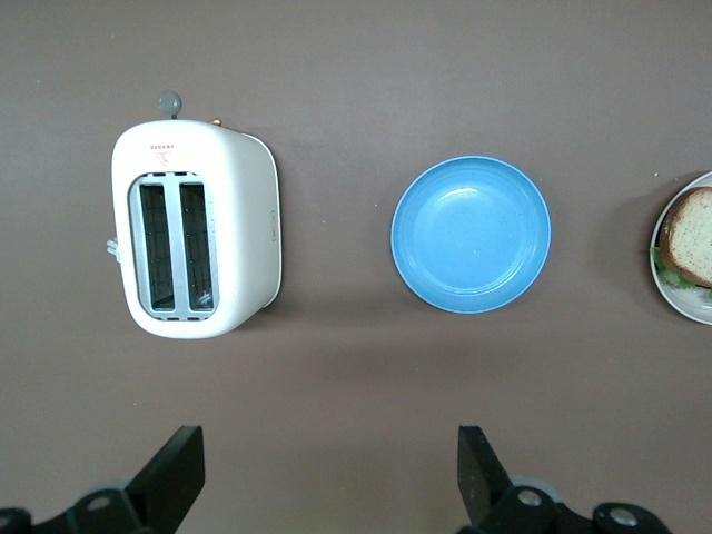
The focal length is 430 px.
(1) A vertical line starts at the photo's centre and slides sideways. To cross the white toaster at (196, 247) before reaching a side edge, which way should it slide, left or right?
Solution: Left
(2) To slide the slice at (685, 230) away from the centre of the photo, which side of it should I push, right or left?
Solution: Left
(3) Going by the picture, should the slice at (685, 230) be shifted right or left to make it less off-centre?
Solution: Left
